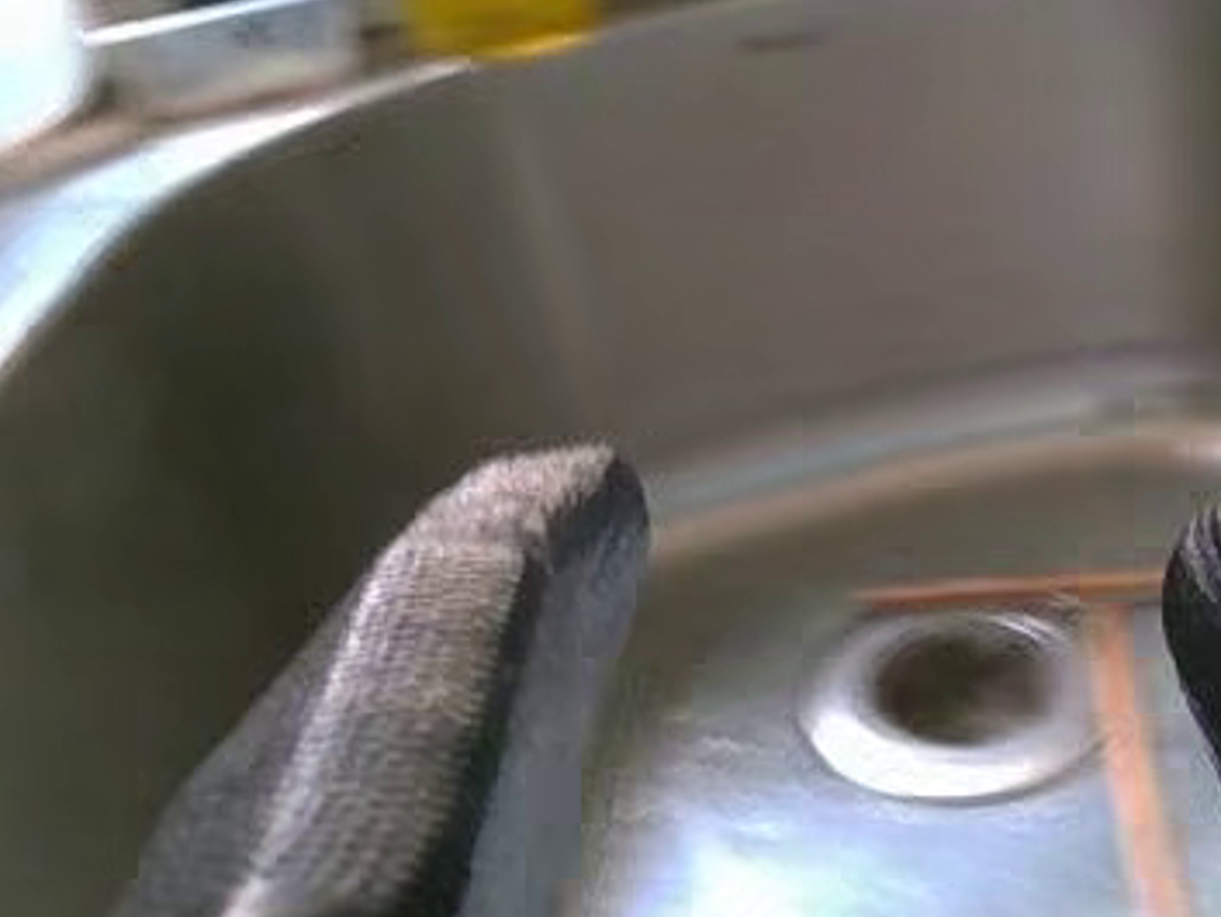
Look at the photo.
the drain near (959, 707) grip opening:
92 mm
